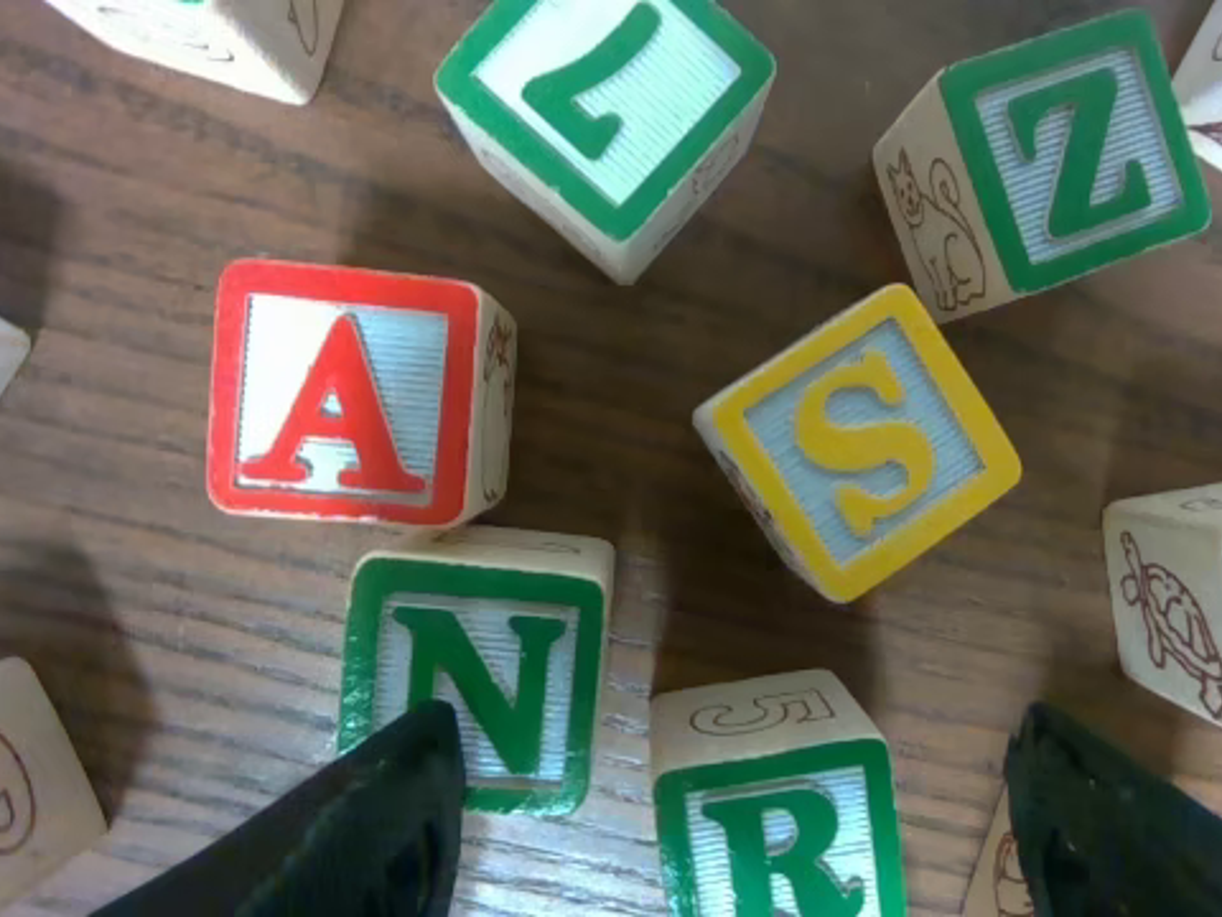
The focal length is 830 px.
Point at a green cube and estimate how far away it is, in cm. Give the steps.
Location: (477, 632)
Edges: (344, 653), (602, 681)
Apparent span = √((602 − 344)² + (681 − 653)²) = 260 px
Actual span ≈ 3.0 cm
Depth = focal length × actual span / apparent span = 830 × 3.0 / 260 = 9.6 cm
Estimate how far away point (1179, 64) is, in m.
0.136
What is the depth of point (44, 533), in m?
0.120
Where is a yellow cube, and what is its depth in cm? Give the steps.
Location: (856, 436)
Edges: (757, 515), (965, 377)
Apparent span = √((965 − 757)² + (515 − 377)²) = 250 px
Actual span ≈ 3.1 cm
Depth = focal length × actual span / apparent span = 830 × 3.1 / 250 = 10.3 cm
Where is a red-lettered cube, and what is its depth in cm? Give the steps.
Location: (362, 355)
Edges: (353, 521), (370, 272)
Apparent span = √((370 − 353)² + (521 − 272)²) = 250 px
Actual span ≈ 2.9 cm
Depth = focal length × actual span / apparent span = 830 × 2.9 / 250 = 9.6 cm
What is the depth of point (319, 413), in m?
0.095
